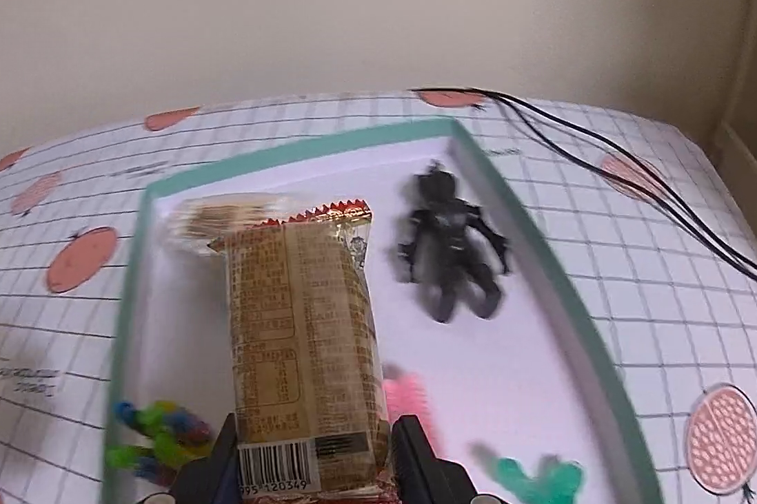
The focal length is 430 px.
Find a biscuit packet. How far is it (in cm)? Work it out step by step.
Location: (307, 374)
Edge pixels: (233, 371), (377, 358)
Size in the image = √((377 − 233)² + (371 − 358)²) = 145 px
Physical size ≈ 3.8 cm
Distance from the camera = focal length × physical size ÷ size in the image = 430 × 3.8 ÷ 145 = 11.3 cm
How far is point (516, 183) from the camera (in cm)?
26.2
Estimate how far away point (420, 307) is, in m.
0.216
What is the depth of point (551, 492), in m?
0.147
